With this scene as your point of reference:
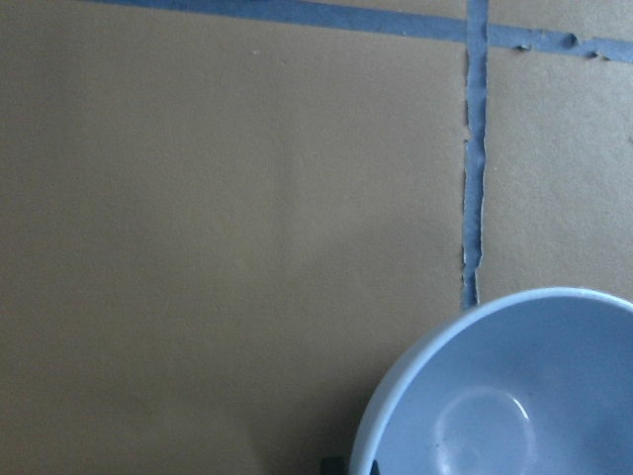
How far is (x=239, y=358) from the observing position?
18.3 centimetres

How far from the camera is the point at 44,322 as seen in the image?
0.559 feet

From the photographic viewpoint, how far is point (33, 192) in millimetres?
171

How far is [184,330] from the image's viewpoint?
17.9 centimetres

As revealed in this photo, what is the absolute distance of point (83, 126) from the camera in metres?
0.175

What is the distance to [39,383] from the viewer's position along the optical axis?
0.565 ft

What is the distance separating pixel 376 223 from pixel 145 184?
94mm

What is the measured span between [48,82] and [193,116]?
5.4cm

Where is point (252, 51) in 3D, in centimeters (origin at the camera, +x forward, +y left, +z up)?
(18.6, 2.6, 7.6)

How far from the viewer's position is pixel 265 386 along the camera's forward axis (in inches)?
7.34

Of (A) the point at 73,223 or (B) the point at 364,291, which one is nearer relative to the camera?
(A) the point at 73,223

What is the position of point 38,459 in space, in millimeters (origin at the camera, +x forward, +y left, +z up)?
(171, 104, -82)

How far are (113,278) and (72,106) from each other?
0.221ft

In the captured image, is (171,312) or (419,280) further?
(419,280)

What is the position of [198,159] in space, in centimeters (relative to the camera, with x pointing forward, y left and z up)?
(18.2, 4.7, 3.2)

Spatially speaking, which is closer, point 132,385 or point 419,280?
point 132,385

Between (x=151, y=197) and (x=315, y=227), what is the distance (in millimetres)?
65

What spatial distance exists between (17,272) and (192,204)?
68 millimetres

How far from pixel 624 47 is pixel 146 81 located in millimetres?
222

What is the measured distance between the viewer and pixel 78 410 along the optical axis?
6.85 inches

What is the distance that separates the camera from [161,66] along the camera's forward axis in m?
0.181
